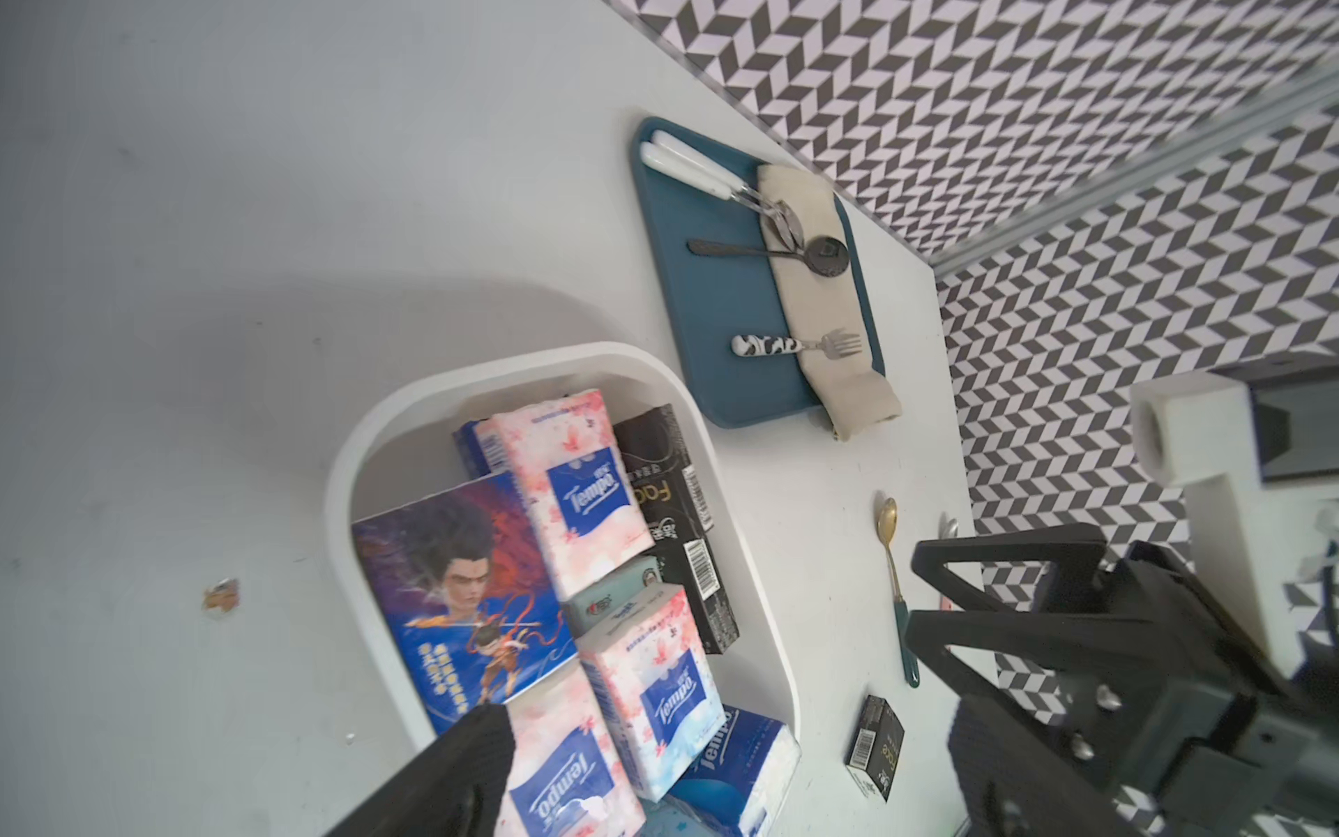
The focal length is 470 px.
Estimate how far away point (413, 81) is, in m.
0.240
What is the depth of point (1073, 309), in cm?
67.0
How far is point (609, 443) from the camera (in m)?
0.216
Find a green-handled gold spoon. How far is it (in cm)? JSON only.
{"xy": [890, 507], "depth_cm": 49.1}
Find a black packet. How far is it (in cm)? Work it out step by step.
Position in the image: (662, 475)
Opposite edges: (647, 412), (705, 652)
Span in pixels = √((705 - 647)² + (652 - 412)²) = 247 px
True span ≈ 13.0 cm
Distance from the camera = focal length × true span / span in pixels = 470 × 13.0 / 247 = 24.7 cm
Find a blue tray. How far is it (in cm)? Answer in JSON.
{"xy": [722, 300], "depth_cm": 37.6}
